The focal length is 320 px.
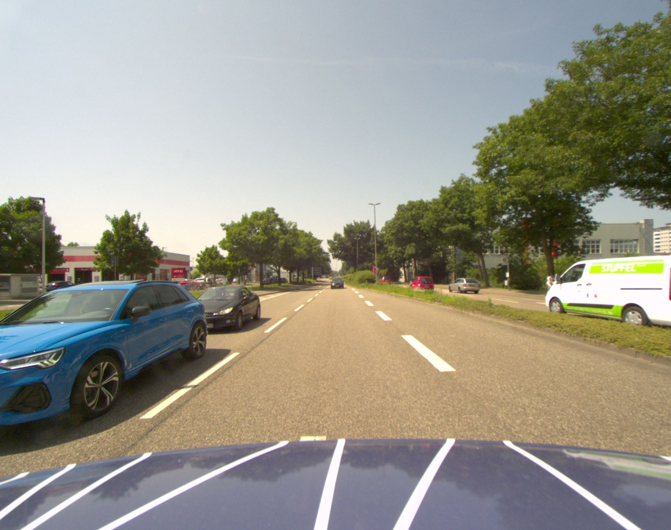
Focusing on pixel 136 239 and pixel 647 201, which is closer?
pixel 647 201

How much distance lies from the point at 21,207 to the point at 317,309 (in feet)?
109

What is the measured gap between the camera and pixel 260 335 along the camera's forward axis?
376 inches

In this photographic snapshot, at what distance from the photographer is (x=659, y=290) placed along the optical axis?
7304 millimetres

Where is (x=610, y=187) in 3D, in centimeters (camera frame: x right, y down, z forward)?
(1779, -501, 2075)

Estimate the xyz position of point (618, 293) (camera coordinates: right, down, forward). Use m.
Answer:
(7.53, 0.75, 8.41)

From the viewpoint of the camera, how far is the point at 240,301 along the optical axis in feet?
34.7

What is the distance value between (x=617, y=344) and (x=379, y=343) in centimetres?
465

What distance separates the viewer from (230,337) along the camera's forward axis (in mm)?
9417

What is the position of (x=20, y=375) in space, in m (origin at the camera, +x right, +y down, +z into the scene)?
(-3.00, 1.06, 3.10)

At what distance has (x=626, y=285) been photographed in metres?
8.26

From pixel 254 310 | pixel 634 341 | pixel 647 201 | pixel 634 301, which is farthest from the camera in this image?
pixel 647 201

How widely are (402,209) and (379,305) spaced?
159 feet

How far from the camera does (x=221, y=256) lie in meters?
58.4

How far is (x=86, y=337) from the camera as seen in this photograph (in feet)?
13.0

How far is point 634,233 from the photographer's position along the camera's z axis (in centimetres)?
6760

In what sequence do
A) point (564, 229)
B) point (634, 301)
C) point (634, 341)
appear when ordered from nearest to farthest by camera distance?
point (634, 341) < point (634, 301) < point (564, 229)

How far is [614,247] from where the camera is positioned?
67.6 meters

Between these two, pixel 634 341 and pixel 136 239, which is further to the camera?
pixel 136 239

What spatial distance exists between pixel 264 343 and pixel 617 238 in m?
85.9

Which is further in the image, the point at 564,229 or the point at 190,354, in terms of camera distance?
the point at 564,229

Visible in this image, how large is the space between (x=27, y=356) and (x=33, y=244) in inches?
1428

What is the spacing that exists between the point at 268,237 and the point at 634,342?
37.6 m
